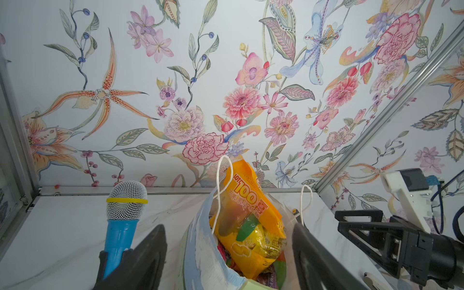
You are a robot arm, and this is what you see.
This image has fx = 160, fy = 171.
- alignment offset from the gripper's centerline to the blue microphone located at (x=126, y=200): 136 mm left, 76 mm down
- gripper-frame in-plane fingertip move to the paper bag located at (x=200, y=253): 38 mm left, 143 mm down
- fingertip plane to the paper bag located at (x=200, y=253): 75 mm
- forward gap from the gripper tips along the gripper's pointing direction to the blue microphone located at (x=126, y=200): 101 mm
